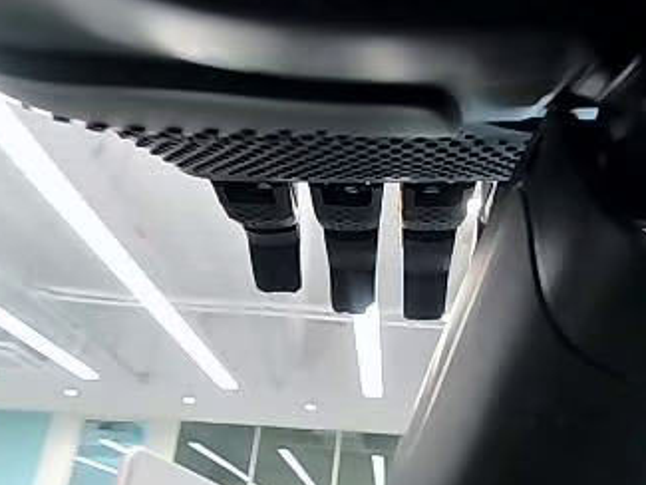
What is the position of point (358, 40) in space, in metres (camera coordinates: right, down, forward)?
(0.004, -0.020, 0.063)

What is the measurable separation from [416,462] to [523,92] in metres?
0.054

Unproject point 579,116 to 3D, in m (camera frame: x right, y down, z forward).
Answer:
(0.030, -0.015, 0.069)

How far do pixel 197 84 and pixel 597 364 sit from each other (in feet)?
0.175

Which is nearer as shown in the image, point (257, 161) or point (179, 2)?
point (179, 2)

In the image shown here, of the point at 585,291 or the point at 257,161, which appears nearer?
the point at 585,291

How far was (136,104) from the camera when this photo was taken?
72 mm

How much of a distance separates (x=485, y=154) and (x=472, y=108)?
0.022m

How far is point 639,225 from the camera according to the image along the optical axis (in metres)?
0.061

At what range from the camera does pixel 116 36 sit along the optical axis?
0.065 metres

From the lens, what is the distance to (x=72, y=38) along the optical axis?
6.5 centimetres

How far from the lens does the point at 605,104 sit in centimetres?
6.5

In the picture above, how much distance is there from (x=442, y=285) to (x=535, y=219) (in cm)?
9.1

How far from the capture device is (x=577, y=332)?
6.4cm

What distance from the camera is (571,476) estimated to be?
68 millimetres

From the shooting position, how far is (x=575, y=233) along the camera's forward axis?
6.4cm

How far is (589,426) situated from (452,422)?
0.063ft

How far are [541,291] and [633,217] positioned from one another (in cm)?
1.3

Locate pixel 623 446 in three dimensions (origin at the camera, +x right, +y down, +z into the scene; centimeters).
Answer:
(3.5, 2.4, 6.5)

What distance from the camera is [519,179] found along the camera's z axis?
74 mm
